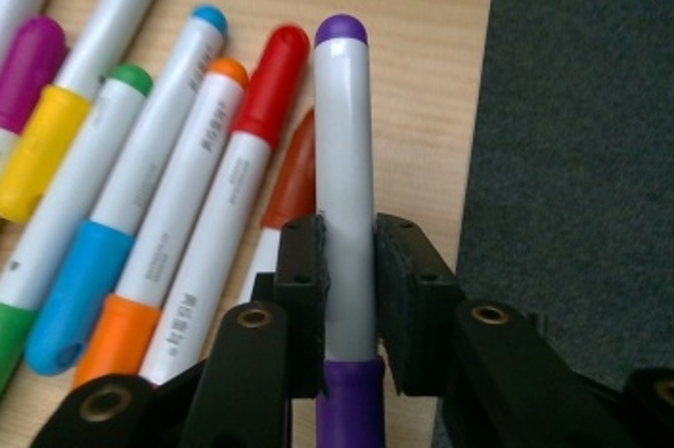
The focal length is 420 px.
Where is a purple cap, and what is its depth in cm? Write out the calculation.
Position in the image: (31, 64)
Edge pixels: (1, 64), (44, 85)
Size in pixels = sqrt((44 - 1)^2 + (85 - 64)^2) = 48 px
Real size ≈ 1.6 cm
Depth = focal length * real size / size in pixels = 420 * 1.6 / 48 = 14.0 cm
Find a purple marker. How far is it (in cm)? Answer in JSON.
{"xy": [349, 404], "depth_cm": 9.1}
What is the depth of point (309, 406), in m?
0.12
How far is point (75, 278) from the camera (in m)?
0.13
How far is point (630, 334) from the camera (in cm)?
74.9
